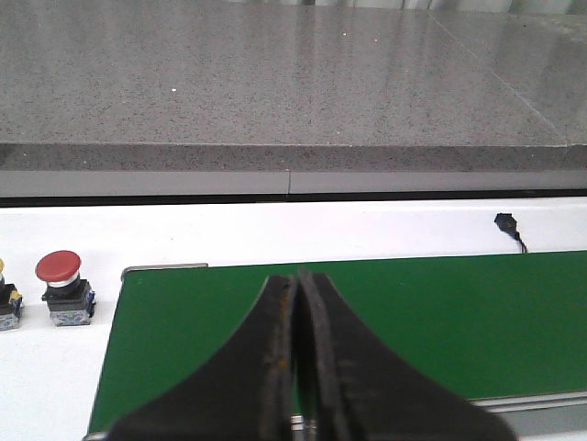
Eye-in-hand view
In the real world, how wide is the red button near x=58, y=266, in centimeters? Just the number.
3.7
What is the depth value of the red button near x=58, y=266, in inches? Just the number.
16.5
